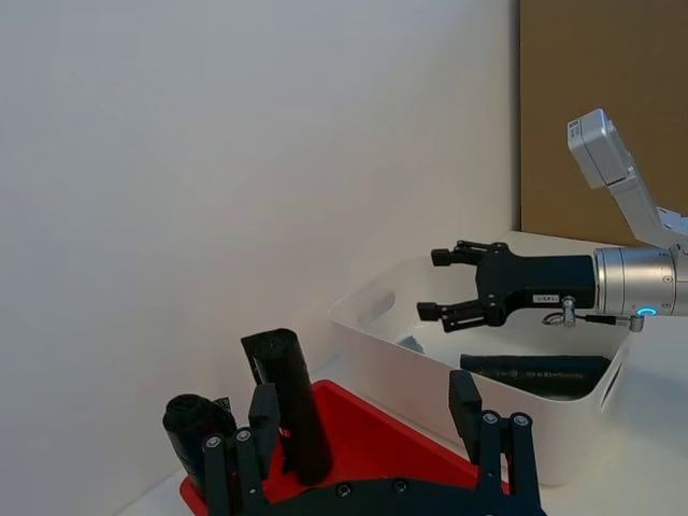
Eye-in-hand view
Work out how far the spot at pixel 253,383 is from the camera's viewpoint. Approximately 53.3 centimetres.
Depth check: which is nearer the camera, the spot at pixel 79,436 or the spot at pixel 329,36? The spot at pixel 79,436.
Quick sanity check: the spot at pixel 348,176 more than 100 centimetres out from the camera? No.
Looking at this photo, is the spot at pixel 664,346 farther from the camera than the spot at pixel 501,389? Yes.
